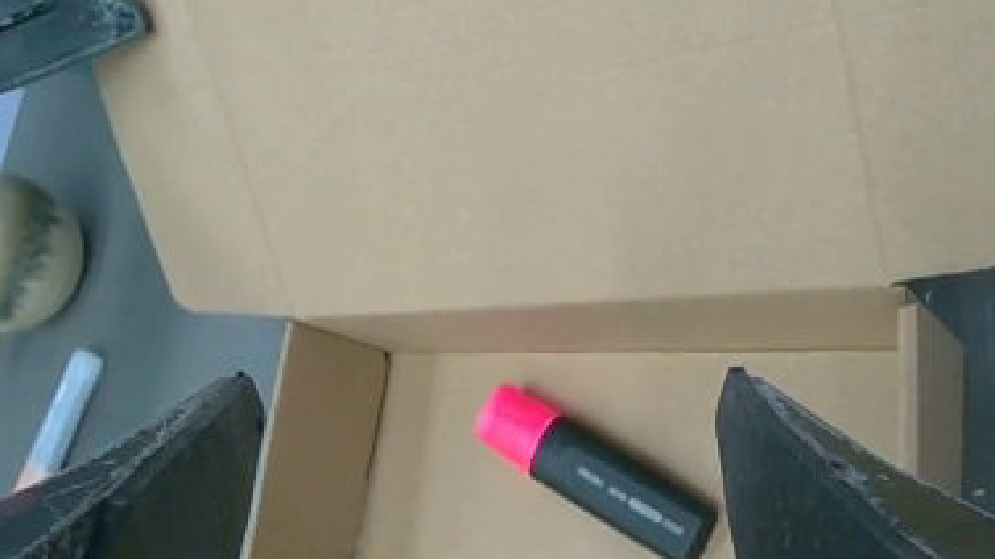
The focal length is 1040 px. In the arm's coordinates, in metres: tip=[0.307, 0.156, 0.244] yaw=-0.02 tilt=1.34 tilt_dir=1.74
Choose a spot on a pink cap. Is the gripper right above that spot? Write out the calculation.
Pink cap: pixel (510, 425)
Where the gripper would land: (942, 556)
Gap right in the picture ≈ -0.150 m
Gap up in the picture ≈ 0.058 m
Picture right, in the arm's axes = (cos(yaw), sin(yaw)) = (cos(-0.02), sin(-0.02)) = (1.000, -0.020)
Picture up, in the arm's axes = (-sin(yaw), cos(yaw)) = (0.020, 1.000)
Move = gap right × picture right + gap up × picture up = -0.150 × (1.000, -0.020) + 0.058 × (0.020, 1.000) = (-0.149, 0.061) m
Target = tip + move = (0.307, 0.156) + (-0.149, 0.061) = (0.158, 0.217) m
Distance to move = √((-0.149)² + 0.061²) = 0.161 m
Lined up (within 0.02 m)? 0.161 ≥ 0.02, so no
